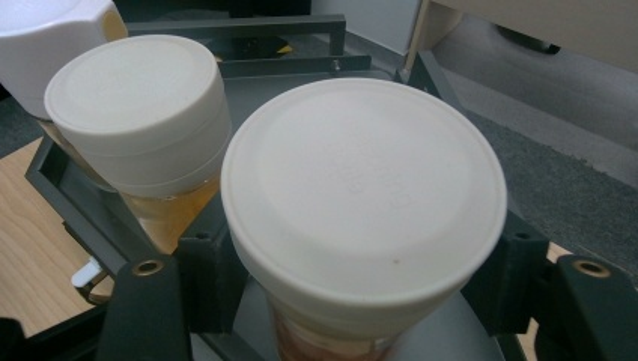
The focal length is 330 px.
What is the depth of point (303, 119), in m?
0.074
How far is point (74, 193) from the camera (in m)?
0.230
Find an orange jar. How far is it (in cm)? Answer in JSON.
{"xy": [140, 113], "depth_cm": 9.6}
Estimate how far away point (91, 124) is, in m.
0.093
